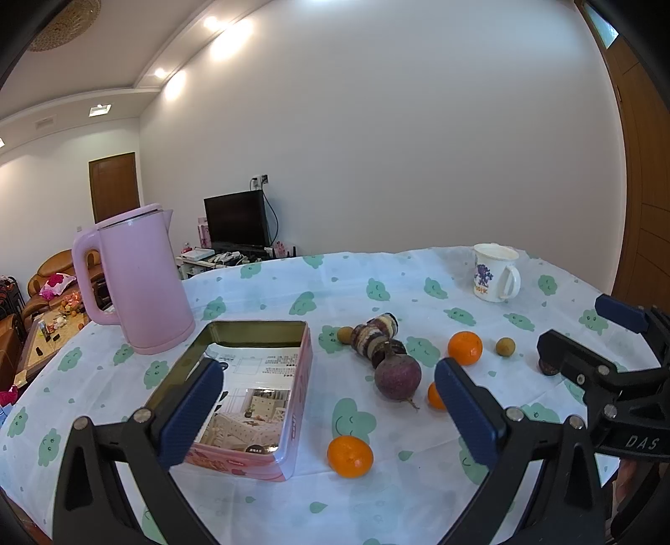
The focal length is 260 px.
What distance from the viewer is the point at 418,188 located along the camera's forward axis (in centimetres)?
129.4

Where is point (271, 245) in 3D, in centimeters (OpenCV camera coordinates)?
(-44.1, -32.8, 195.1)

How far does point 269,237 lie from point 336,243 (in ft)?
1.983

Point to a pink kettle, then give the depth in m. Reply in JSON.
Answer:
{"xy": [138, 277], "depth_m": 0.308}

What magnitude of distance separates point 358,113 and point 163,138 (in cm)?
274.8

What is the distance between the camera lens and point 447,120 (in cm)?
104.8

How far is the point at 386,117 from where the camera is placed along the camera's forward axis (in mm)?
1212

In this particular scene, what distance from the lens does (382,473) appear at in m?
0.172

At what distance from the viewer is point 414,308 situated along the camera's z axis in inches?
17.09

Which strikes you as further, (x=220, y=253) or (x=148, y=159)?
(x=148, y=159)

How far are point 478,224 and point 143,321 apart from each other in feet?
4.766

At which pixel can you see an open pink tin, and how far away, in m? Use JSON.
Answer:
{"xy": [251, 459], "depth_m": 0.156}

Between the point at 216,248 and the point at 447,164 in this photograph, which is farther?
the point at 216,248

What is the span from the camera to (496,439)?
55 millimetres

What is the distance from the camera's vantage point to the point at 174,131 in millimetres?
2231

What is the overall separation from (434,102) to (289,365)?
146.1 centimetres

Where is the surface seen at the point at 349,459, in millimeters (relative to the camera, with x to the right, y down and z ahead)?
(16, 132, 165)

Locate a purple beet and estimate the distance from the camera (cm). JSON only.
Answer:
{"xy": [397, 376], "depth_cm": 23.6}

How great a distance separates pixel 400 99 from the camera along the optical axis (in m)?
1.124

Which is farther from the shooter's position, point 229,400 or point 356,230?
point 356,230
